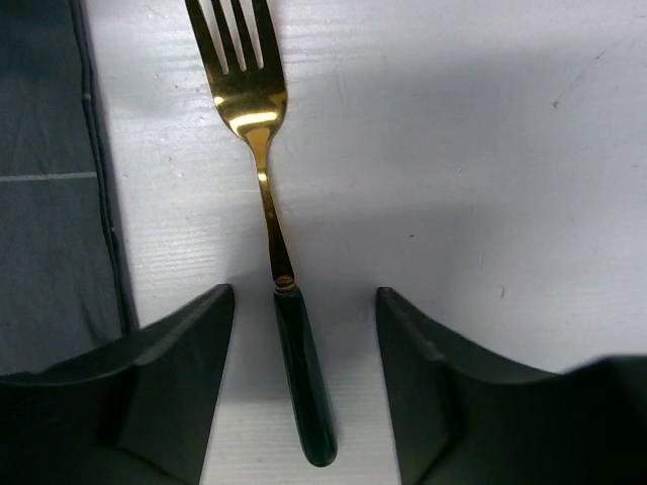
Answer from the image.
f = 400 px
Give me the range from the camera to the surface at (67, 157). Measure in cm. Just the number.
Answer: 12.9
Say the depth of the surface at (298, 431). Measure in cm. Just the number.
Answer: 16.4
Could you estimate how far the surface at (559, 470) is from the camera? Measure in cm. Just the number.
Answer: 4.2
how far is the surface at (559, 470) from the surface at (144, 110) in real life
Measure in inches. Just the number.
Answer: 5.4
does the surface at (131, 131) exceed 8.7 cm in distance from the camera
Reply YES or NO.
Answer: YES
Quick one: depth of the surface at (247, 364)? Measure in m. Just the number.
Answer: 0.159
